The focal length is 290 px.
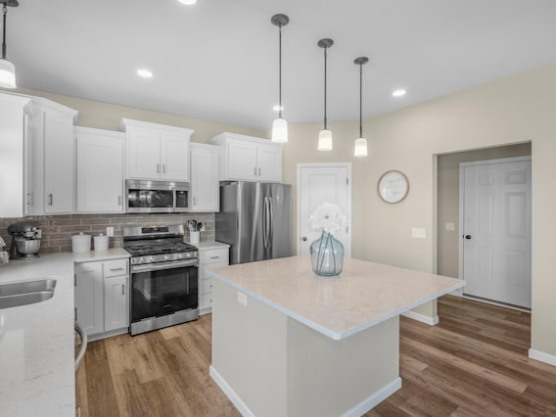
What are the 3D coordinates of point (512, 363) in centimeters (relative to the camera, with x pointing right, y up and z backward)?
(215, -142, -269)

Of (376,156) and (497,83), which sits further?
(376,156)

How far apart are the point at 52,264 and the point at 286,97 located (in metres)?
2.92

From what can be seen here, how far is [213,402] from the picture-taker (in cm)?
212

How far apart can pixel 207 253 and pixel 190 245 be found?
0.80ft

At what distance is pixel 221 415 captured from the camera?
2.00m

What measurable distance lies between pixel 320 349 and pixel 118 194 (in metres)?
2.80

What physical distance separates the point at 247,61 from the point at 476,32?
1.77 metres

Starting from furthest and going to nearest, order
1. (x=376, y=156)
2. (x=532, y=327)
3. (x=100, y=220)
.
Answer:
(x=376, y=156) → (x=100, y=220) → (x=532, y=327)

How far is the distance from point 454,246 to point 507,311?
1.08 m

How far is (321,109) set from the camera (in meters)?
3.83

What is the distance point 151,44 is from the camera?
226 centimetres

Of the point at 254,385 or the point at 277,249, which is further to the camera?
the point at 277,249

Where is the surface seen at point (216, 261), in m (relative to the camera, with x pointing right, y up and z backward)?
(-0.80, -0.70, -3.78)

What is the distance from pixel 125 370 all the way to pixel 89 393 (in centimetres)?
34

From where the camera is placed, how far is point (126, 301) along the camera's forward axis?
3.14 m

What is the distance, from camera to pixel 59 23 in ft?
6.51

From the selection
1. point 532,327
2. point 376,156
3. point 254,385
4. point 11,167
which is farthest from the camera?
point 376,156

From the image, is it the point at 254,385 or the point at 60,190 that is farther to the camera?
the point at 60,190

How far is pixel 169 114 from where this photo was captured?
12.9ft

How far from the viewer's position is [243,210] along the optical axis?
12.5ft

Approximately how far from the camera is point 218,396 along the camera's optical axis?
219 centimetres

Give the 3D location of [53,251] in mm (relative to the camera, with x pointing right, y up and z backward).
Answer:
(-2503, -473, -3201)
